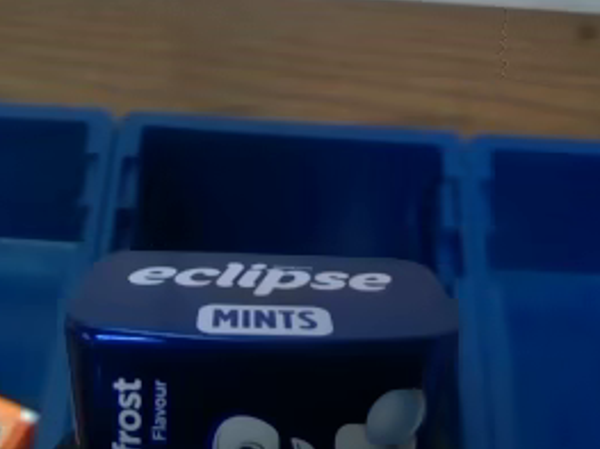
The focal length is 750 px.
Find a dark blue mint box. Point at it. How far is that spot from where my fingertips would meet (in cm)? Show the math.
Where the fingertips would meet: at (274, 435), depth ≈ 9.9 cm
Dark blue mint box: at (263, 365), depth ≈ 6.8 cm
Ahead = object depth − fingertip depth = 6.8 − 9.9 = -3.1 cm
Right of the fingertips ≈ -0.1 cm
Down from the fingertips ≈ -1.6 cm
Straight-line distance = √(ahead² + right² + down²) = √((-3.1)² + (-0.1)² + (-1.6)²) = 3.5 cm
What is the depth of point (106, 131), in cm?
21.0
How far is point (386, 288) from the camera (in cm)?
7.9
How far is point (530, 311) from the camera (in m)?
0.272
